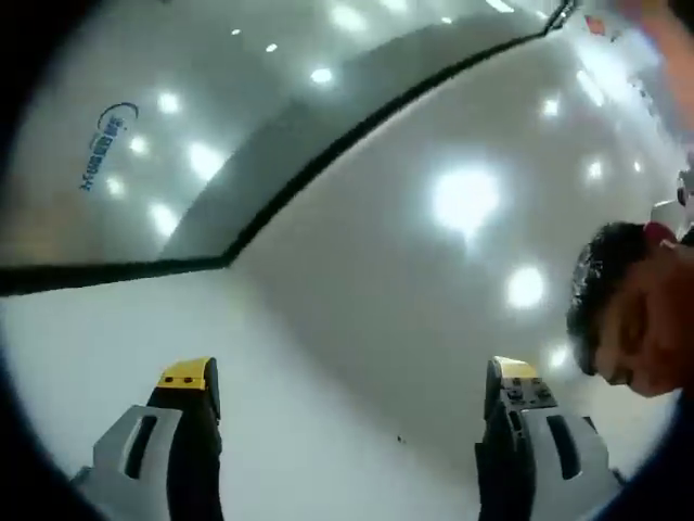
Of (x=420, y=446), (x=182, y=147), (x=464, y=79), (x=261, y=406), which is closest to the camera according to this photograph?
(x=182, y=147)

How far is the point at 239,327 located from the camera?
39.01 inches

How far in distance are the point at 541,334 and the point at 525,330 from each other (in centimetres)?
16.1

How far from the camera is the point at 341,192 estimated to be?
3.967 feet

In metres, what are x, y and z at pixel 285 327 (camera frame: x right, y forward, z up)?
(-0.393, 1.294, -0.398)

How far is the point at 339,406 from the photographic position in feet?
3.511

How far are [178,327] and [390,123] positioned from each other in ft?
4.733

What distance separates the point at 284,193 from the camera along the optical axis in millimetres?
1217

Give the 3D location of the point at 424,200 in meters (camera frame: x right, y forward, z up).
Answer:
(0.378, 1.124, 0.312)

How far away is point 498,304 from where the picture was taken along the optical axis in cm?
107.7

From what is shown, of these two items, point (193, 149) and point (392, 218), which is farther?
point (392, 218)

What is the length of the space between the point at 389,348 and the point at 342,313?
33.6 centimetres

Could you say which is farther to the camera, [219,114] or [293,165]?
[293,165]

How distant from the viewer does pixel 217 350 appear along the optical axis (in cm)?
76.2

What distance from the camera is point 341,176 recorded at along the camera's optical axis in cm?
120.5

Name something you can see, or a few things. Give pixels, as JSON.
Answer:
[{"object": "blue logo", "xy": [103, 147]}]

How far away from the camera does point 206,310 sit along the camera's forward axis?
2.852 feet

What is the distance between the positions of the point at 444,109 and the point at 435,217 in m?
0.693
